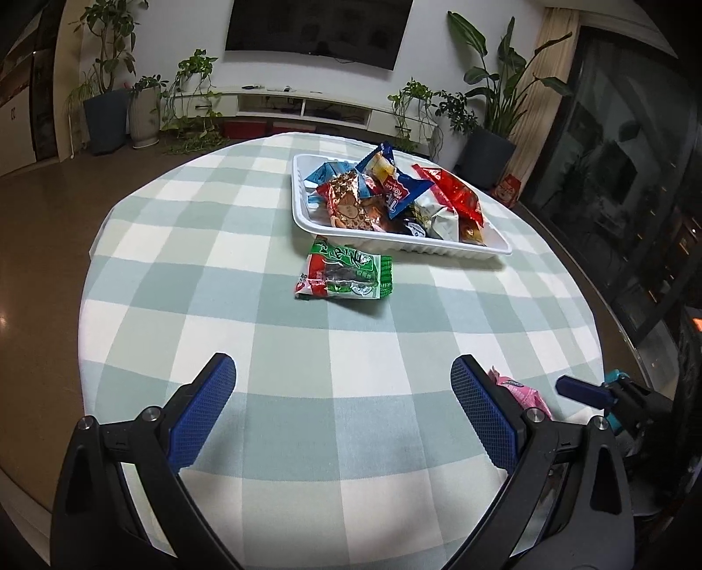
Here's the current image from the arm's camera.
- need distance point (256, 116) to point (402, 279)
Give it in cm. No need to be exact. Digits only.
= 202
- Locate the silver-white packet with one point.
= (443, 219)
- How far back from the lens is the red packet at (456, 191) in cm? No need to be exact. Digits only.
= 30
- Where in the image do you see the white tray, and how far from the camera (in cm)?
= (395, 244), 26 cm
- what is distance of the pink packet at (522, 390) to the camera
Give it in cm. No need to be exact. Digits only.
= 14
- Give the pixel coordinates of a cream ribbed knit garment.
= Not in this picture
